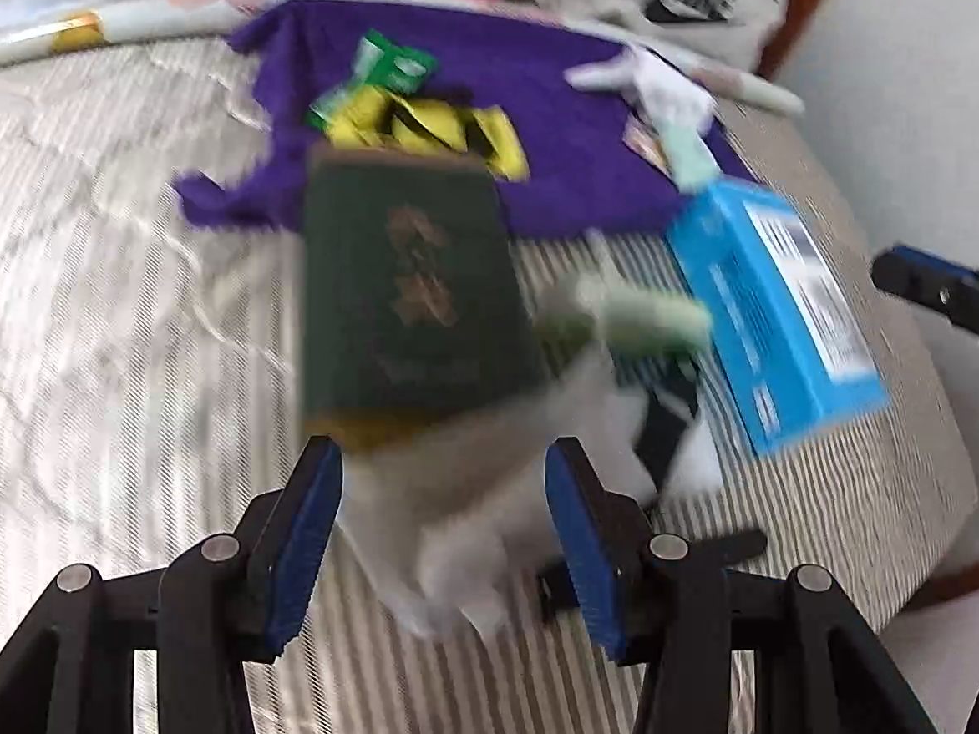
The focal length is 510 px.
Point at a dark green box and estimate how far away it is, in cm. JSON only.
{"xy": [411, 289], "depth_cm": 16.7}
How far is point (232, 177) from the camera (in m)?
0.260
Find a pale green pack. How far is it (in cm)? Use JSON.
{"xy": [644, 318], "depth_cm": 20.7}
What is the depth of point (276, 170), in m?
0.213
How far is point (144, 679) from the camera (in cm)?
12.9
